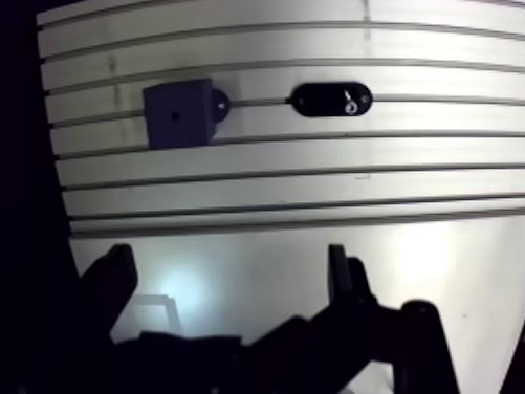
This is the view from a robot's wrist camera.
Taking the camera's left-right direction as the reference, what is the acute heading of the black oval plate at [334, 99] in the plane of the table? About 3 deg
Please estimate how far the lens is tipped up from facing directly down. About 19 deg
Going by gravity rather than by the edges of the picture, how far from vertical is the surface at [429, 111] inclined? About 90 deg
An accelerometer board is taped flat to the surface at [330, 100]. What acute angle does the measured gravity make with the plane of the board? About 78 deg
